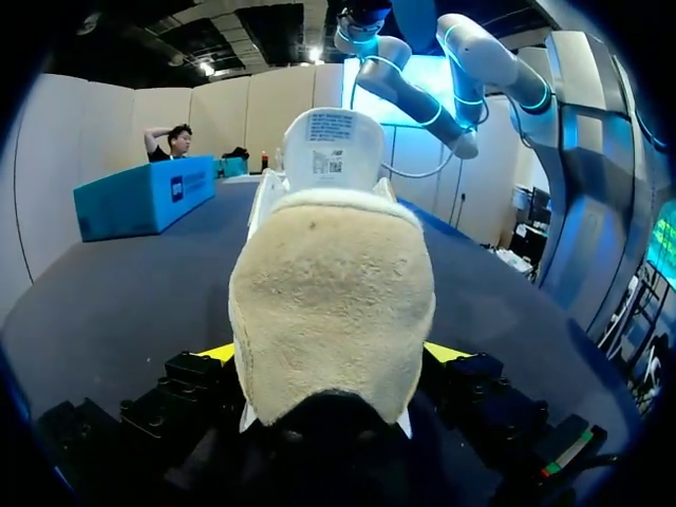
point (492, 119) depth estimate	1.68 m.
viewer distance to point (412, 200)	2.18 m.
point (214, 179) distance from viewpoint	1.56 m.
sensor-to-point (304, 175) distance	0.14 m.
